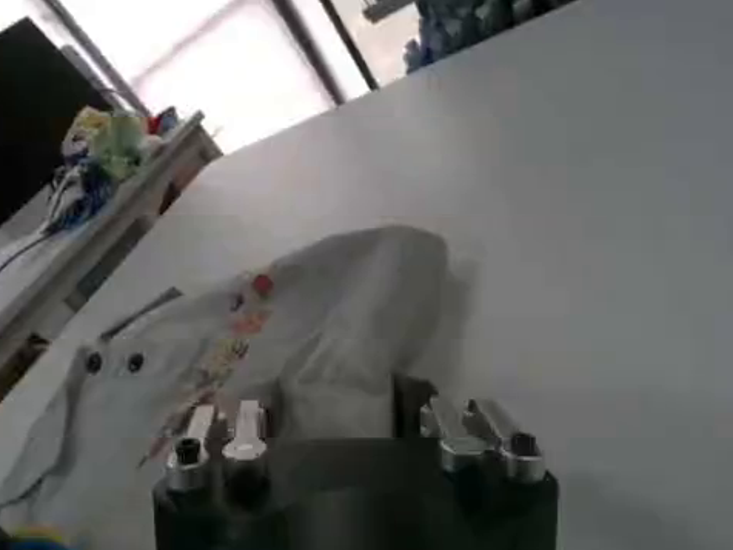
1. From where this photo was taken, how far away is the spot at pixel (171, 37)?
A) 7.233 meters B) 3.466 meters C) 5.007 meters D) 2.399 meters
D
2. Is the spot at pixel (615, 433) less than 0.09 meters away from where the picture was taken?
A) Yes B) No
B
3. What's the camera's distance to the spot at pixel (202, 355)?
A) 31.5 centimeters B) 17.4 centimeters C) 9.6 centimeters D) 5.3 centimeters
A
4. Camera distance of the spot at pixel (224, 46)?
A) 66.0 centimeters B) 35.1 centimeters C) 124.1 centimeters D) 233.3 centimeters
D
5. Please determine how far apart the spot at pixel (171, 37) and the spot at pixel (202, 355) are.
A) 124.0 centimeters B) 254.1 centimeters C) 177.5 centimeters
B
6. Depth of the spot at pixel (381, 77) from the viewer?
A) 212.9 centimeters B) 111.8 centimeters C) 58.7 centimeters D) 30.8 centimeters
A
